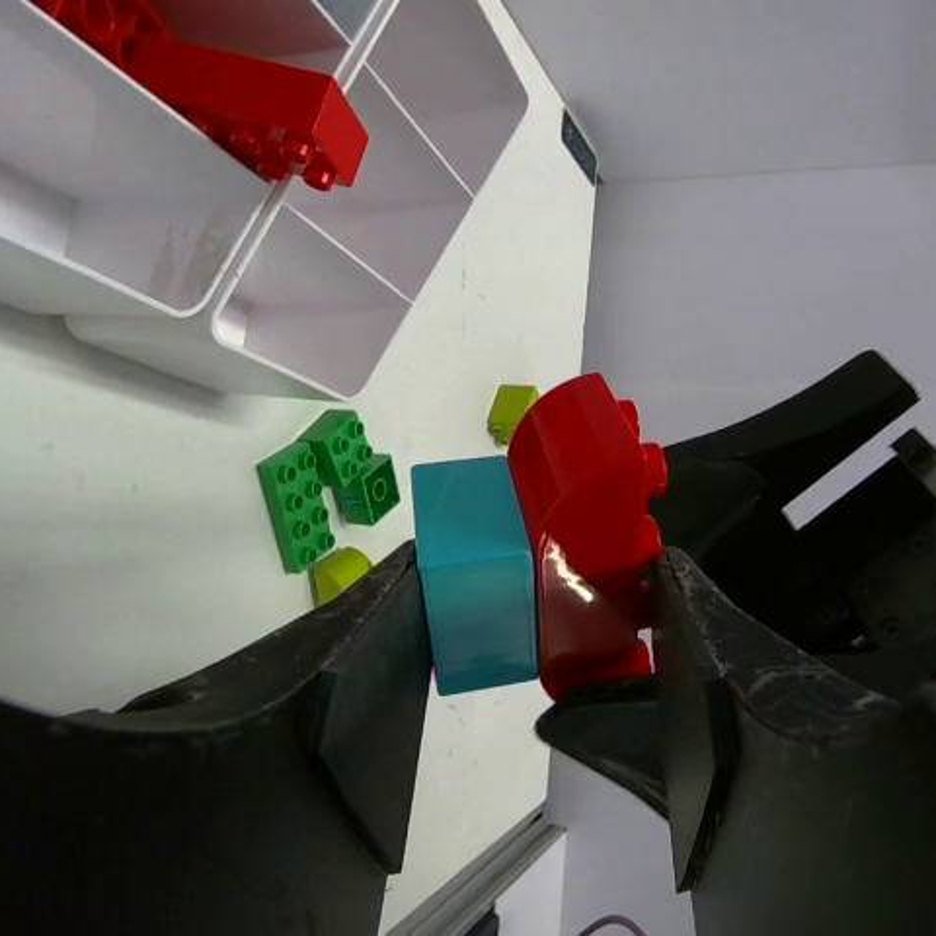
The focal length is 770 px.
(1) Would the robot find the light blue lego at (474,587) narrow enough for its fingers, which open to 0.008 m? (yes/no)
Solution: no
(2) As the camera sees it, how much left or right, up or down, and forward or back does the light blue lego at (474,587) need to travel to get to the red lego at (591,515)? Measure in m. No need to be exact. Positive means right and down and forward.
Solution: 0.02, -0.01, 0.00
